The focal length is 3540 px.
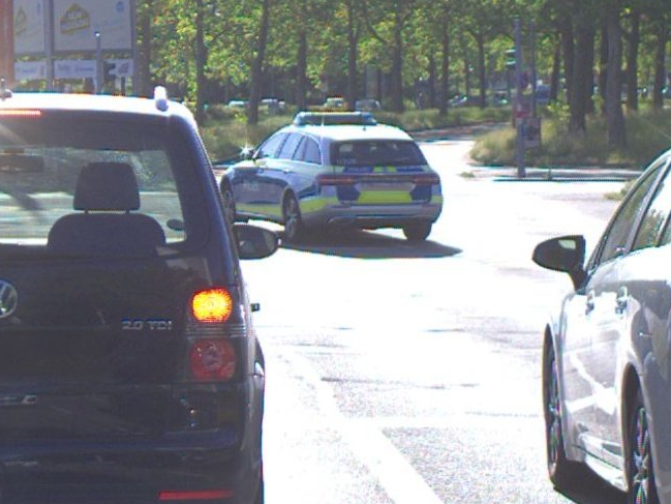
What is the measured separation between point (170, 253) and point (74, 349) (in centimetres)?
42

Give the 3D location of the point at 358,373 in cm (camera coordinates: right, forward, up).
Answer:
(14, 2172, -73)

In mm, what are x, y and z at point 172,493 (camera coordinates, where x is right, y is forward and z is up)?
(-509, 11050, -746)

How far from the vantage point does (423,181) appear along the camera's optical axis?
146ft

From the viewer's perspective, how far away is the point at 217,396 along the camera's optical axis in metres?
11.2

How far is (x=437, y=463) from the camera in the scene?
52.7 ft

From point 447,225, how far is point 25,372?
111 ft

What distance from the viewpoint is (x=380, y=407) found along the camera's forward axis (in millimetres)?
19317

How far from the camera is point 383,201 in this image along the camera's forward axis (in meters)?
44.1

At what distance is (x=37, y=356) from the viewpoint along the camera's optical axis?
11157 millimetres

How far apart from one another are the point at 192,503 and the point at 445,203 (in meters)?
33.2

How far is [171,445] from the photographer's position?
36.4ft

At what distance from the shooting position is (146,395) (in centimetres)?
1101

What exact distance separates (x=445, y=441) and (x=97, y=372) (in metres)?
6.22

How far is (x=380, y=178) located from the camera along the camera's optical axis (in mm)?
44278

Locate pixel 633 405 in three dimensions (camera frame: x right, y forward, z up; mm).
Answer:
(1092, 13173, -558)

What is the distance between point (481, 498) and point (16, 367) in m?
3.85
